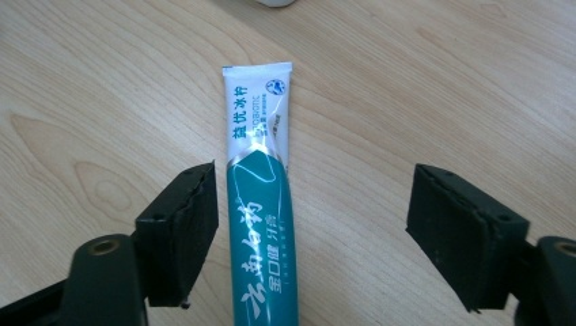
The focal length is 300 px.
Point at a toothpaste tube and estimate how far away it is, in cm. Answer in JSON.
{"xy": [262, 204], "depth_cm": 15.4}
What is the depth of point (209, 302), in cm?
15.8
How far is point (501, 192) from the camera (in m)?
0.185
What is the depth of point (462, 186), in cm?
7.9
